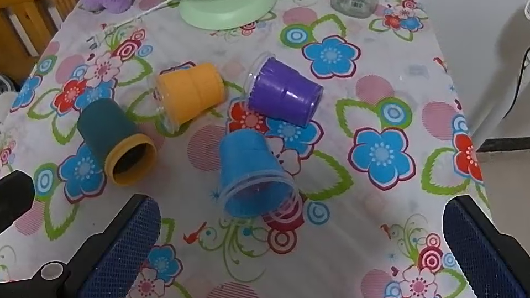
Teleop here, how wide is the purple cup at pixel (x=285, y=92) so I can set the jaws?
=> 7.8 cm.
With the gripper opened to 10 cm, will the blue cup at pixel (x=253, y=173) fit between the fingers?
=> Yes.
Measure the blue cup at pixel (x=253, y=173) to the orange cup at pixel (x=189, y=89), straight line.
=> 14.3 cm.
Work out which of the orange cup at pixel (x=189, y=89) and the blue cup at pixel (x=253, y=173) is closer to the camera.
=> The blue cup.
